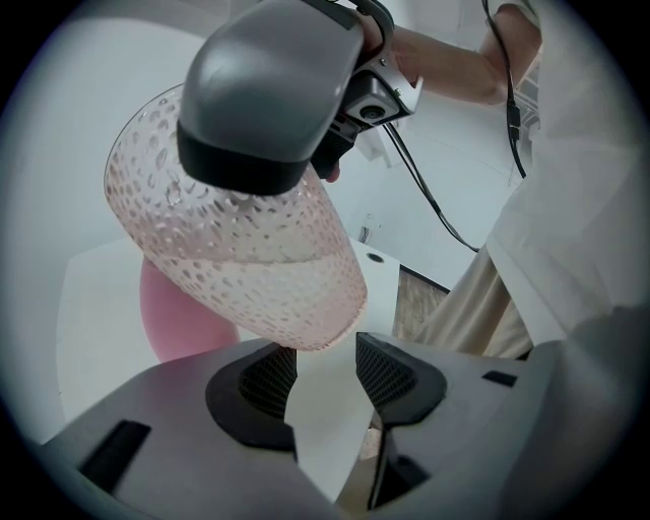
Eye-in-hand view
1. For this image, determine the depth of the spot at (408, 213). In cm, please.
About 206.8 centimeters
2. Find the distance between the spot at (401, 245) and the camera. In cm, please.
About 224.8 centimeters
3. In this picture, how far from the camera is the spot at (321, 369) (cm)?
About 17.0 centimeters
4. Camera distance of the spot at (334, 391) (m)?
About 0.146 meters
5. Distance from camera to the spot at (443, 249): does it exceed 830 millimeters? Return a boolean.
True
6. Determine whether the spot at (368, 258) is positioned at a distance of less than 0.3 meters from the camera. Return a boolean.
False
